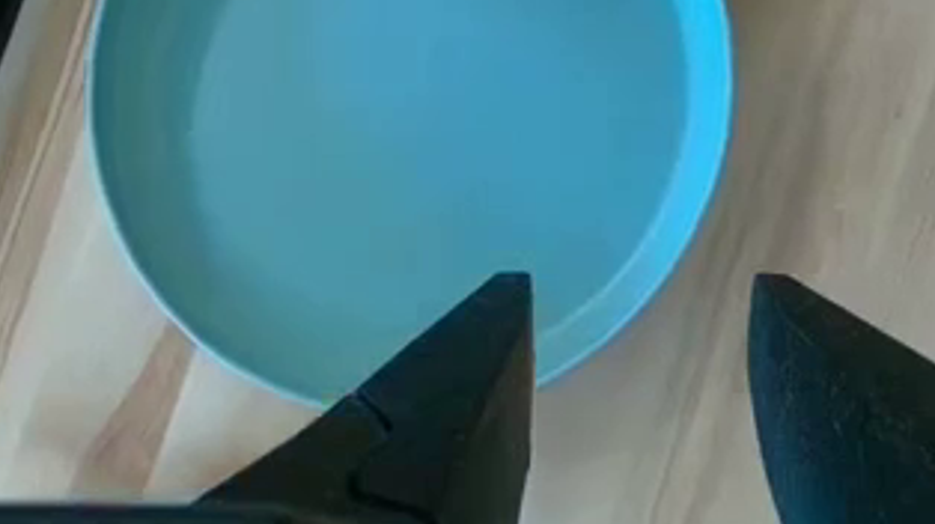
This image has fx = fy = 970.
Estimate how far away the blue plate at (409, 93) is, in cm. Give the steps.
Real span ≈ 18.8 cm
Opposite edges: (88, 111), (731, 43)
Span in the image = sqrt((731 - 88)^2 + (111 - 43)^2) = 647 px
Depth = focal length * real span / span in the image = 970 * 18.8 / 647 = 28.2 cm
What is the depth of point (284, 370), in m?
0.28
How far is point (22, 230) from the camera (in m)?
0.30
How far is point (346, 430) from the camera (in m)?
0.07
